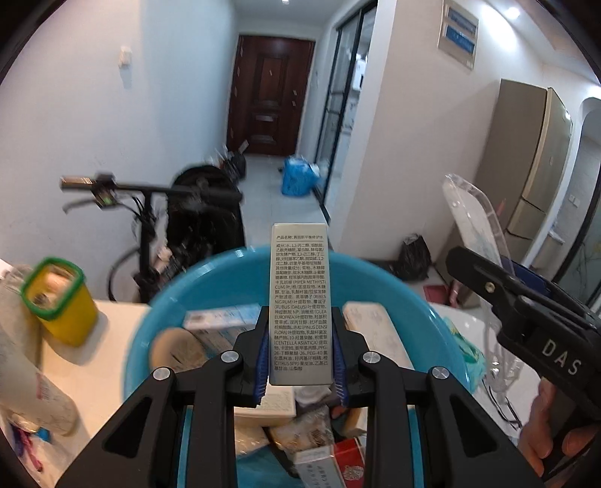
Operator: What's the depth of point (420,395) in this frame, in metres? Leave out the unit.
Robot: 0.059
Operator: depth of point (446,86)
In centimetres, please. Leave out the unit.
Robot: 89.3
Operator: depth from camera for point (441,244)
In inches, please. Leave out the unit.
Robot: 65.4
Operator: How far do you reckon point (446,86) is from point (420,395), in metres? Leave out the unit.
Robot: 1.579
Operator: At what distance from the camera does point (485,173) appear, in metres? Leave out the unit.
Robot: 1.166
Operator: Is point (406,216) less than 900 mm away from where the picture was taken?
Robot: No
